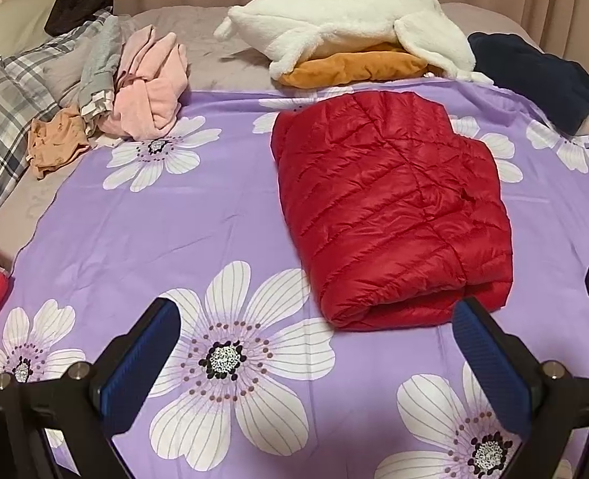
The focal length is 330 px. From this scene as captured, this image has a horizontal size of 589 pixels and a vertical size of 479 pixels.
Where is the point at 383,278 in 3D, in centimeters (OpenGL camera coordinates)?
(7.7, -3.5, -27.7)

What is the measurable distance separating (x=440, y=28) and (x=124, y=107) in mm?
697

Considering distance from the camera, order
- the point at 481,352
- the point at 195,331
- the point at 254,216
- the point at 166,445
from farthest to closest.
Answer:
the point at 254,216 → the point at 195,331 → the point at 166,445 → the point at 481,352

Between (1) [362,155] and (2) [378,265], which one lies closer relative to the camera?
(2) [378,265]

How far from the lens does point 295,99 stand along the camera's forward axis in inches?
23.44

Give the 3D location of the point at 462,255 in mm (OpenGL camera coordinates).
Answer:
(158, -18, -279)

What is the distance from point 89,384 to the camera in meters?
0.07

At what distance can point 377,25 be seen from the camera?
0.53 meters

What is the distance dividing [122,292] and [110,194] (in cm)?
21.2

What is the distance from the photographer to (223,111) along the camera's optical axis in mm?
627

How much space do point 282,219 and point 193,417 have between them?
27.3 cm

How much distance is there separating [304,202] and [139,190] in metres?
0.29

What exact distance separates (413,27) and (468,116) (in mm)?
222

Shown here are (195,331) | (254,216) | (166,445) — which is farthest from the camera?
(254,216)

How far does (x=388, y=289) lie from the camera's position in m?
0.28

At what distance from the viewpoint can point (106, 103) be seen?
0.53 meters

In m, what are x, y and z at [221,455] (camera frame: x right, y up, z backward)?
(-0.070, -0.199, -0.246)

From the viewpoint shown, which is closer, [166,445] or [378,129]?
[166,445]

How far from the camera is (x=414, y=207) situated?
0.30 metres

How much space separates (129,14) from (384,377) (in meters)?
1.59

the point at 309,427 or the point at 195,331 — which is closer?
the point at 309,427

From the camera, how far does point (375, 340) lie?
311 mm

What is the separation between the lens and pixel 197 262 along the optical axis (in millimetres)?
395
